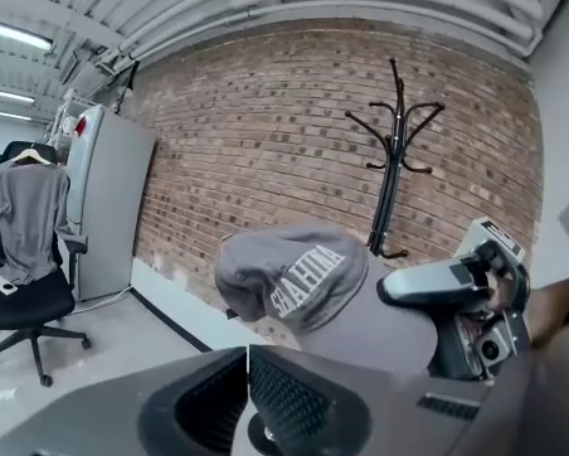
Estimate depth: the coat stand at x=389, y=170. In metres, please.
about 0.66 m
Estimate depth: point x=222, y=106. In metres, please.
about 1.24 m
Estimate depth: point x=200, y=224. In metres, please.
about 1.24 m
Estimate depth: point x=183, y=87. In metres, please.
about 1.38 m
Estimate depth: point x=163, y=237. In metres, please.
about 1.34 m
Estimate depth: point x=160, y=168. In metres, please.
about 1.39 m
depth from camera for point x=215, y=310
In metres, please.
about 1.15 m
